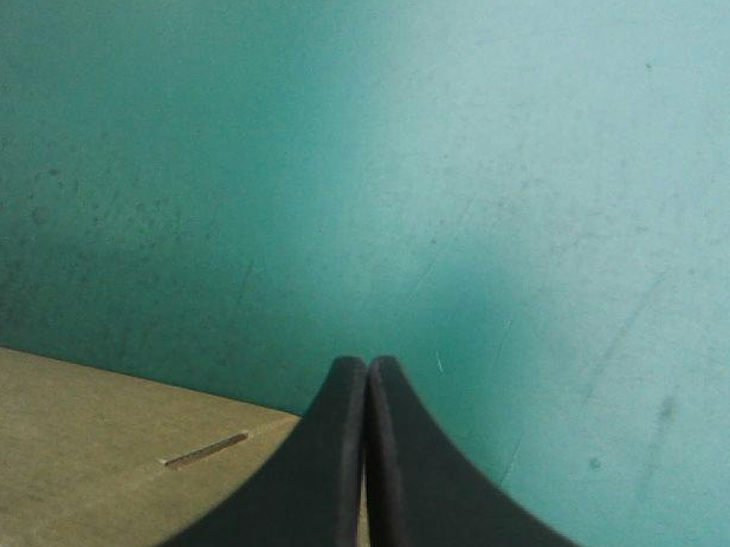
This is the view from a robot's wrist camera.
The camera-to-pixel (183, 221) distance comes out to 0.285 m.
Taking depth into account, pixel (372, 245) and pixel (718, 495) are 0.176 m apart.
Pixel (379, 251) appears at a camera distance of 0.268 m.
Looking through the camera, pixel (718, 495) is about 0.245 m away.
